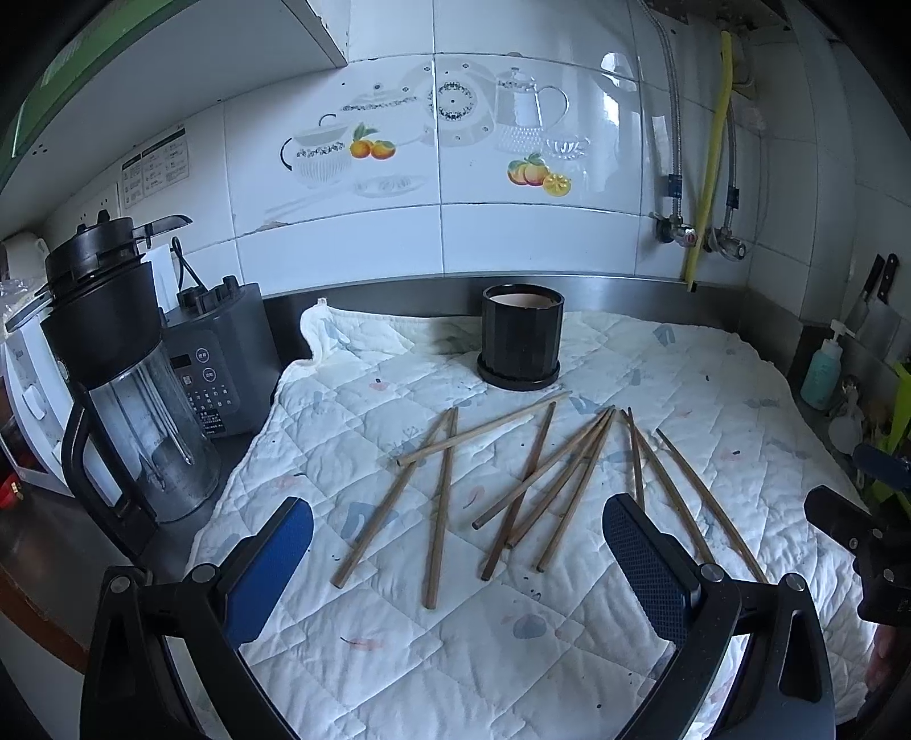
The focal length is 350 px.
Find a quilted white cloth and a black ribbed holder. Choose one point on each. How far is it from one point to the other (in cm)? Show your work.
Quilted white cloth: pixel (455, 654), depth ≈ 18.2 cm
Black ribbed holder: pixel (521, 336), depth ≈ 40.7 cm
Gap across the image ≈ 24.9 cm
Depth gap = 40.7 - 18.2 = 22.5 cm
Distance = √(gap across the image² + depth gap²) = √(24.9² + 22.5²) = 33.6 cm
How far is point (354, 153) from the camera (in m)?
0.40
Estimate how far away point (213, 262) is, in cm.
44.8
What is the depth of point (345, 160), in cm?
40.0
